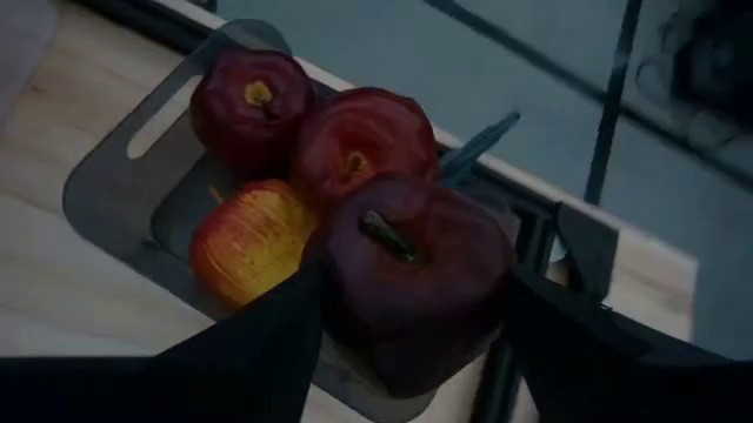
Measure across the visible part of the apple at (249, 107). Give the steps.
Real size ≈ 6.5 cm
Endpoints: (228, 165), (270, 50)
Size in pixels = √((270 − 228)² + (165 − 50)²) = 122 px
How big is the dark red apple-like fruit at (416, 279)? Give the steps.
Real size ≈ 5.5 cm
Endpoints: (340, 205), (484, 345)
Size in pixels = √((484 − 340)² + (345 − 205)²) = 201 px
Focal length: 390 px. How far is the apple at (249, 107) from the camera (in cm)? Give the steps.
Distance from the camera = focal length × real size ÷ size in pixels = 390 × 6.5 ÷ 122 = 20.8 cm
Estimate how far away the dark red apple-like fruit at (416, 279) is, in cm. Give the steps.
Distance from the camera = focal length × real size ÷ size in pixels = 390 × 5.5 ÷ 201 = 10.7 cm
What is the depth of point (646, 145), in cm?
154.2
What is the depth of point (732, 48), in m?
1.50
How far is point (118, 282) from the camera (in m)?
0.23
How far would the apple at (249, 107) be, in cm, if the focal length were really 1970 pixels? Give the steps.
Distance from the camera = focal length × real size ÷ size in pixels = 1970 × 6.5 ÷ 122 = 105.0 cm
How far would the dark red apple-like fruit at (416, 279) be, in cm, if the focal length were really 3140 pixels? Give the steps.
Distance from the camera = focal length × real size ÷ size in pixels = 3140 × 5.5 ÷ 201 = 85.9 cm
